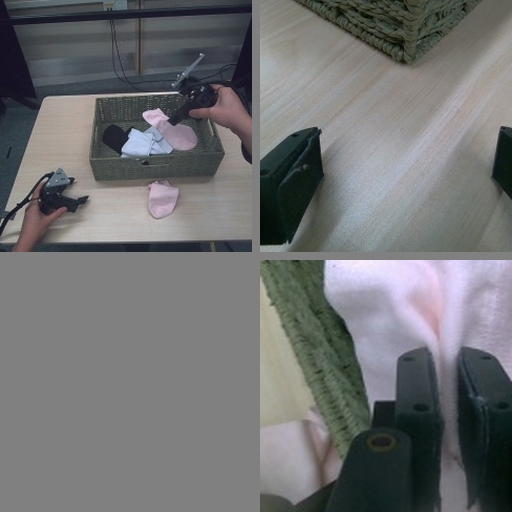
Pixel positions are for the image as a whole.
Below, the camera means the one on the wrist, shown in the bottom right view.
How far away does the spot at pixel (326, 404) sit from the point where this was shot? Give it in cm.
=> 19.7cm
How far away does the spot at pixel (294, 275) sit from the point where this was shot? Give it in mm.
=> 309mm
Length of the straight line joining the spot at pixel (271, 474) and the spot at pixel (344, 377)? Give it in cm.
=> 9.6cm
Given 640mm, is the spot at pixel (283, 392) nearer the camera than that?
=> yes
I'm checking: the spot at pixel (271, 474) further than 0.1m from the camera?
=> yes
